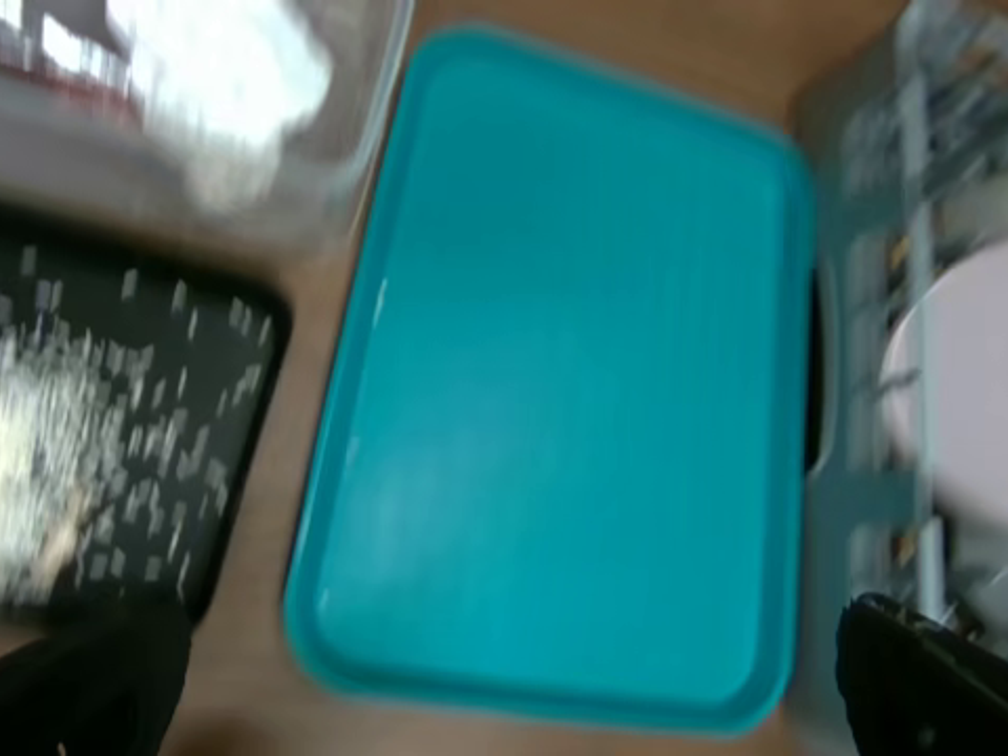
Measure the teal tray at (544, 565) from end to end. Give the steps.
Real size ≈ 41.6 cm
Endpoints: (526, 714), (617, 78)
Size in the image = √((617 - 526)² + (714 - 78)²) = 642 px
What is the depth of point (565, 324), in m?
0.438
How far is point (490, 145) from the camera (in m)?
0.450
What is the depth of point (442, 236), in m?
0.426
